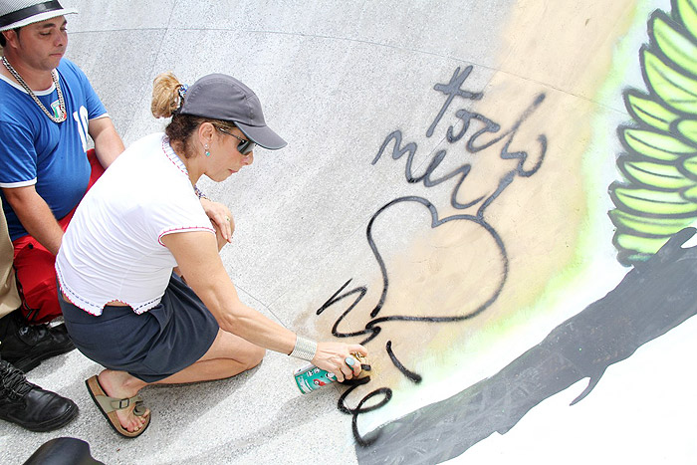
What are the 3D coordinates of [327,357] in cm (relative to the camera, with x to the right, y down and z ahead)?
(-9, 53, 241)

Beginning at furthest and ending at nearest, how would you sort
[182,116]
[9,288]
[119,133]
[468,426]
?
1. [119,133]
2. [9,288]
3. [468,426]
4. [182,116]

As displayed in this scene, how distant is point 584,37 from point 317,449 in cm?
292

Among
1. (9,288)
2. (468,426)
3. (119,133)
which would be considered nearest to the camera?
(468,426)

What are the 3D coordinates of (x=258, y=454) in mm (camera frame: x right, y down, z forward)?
(-425, 1048, 2691)

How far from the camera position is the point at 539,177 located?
3.24 metres

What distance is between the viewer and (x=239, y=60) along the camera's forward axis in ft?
15.1

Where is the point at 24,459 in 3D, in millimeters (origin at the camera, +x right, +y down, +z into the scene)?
(-1556, 1090, 2736)

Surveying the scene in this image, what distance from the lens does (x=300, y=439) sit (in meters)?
2.71

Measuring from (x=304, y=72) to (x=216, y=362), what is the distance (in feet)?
7.94

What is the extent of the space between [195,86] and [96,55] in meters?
3.66

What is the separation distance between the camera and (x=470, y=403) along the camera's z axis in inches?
104

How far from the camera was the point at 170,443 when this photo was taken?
2.80 metres

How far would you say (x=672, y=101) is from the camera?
3234 mm

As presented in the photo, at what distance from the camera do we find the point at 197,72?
470cm

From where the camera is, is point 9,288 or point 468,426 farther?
point 9,288

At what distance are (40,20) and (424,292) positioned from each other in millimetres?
2342

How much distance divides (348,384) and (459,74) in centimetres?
220

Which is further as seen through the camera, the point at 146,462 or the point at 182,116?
the point at 146,462

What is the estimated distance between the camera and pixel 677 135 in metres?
3.12

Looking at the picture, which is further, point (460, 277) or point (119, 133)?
point (119, 133)

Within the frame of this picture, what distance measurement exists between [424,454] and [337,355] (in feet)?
2.00

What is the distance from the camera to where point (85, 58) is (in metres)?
5.20
